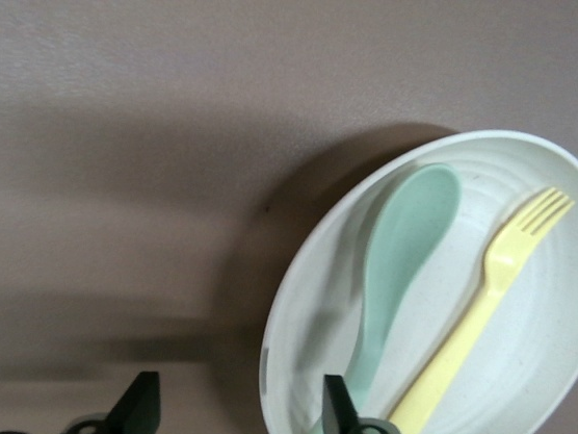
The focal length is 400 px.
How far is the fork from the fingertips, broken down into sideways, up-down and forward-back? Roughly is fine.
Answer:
Right 138 millimeters, up 60 millimeters, forward 52 millimeters.
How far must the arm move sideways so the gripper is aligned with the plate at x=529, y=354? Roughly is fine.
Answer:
Right 171 millimeters.
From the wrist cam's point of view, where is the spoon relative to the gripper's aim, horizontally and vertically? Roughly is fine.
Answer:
Right 78 millimeters, up 79 millimeters.
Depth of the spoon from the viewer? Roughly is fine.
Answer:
178 millimeters.
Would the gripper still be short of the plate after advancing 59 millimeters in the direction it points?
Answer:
Yes.
